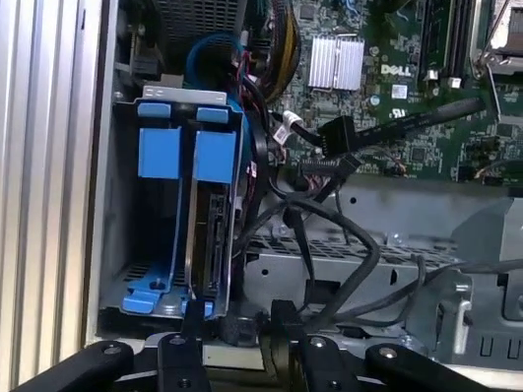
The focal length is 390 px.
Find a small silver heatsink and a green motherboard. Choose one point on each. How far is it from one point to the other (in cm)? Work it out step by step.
Small silver heatsink: at (336, 55), depth ≈ 32.7 cm
Green motherboard: at (447, 152), depth ≈ 34.0 cm
Gap in the image plane ≈ 13.0 cm
Depth gap = 34.0 − 32.7 = 1.3 cm
Straight-line distance = √(gap in the image plane² + depth gap²) = √(13.0² + 1.3²) = 13.1 cm
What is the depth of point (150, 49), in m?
0.23
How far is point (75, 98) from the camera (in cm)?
36.0
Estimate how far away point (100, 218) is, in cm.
19.6
